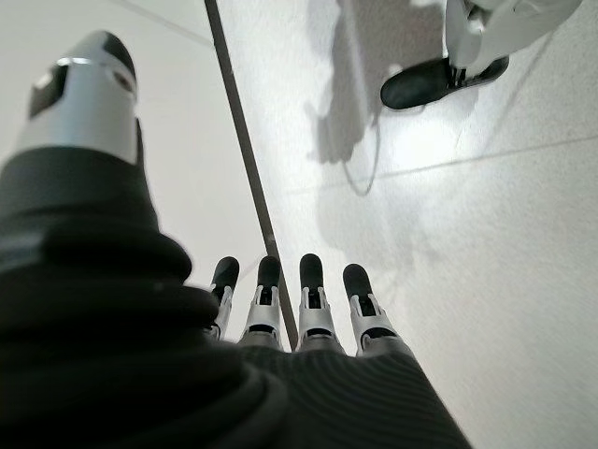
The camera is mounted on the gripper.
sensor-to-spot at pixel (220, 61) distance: 54.3 cm
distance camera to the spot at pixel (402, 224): 61.4 cm
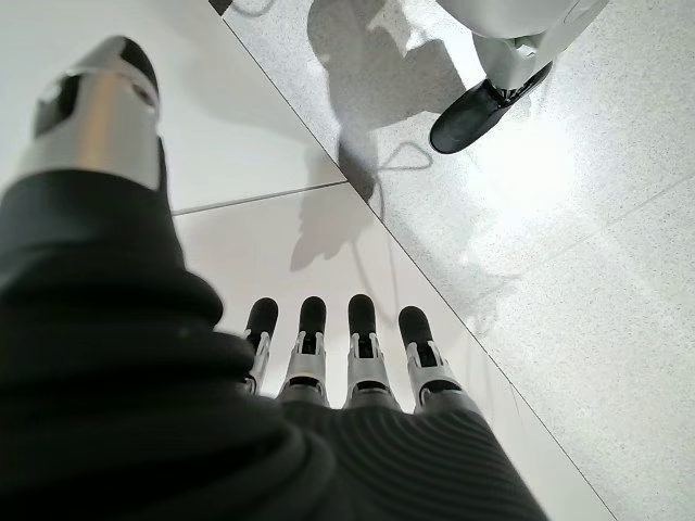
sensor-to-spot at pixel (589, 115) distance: 51.4 cm
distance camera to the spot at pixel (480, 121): 51.1 cm
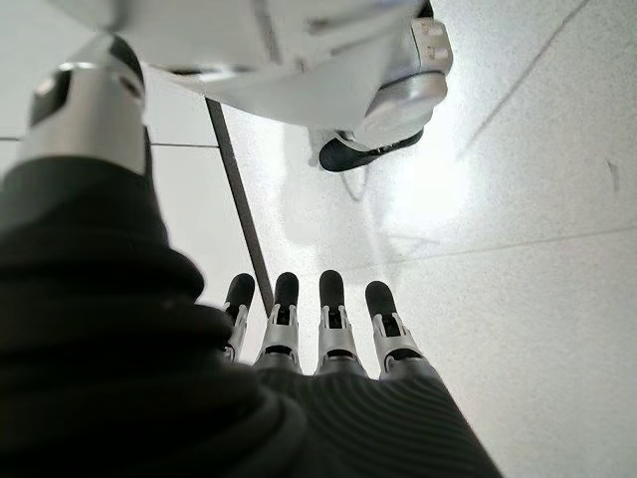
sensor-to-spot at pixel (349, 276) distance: 65.7 cm
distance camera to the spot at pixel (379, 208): 61.3 cm
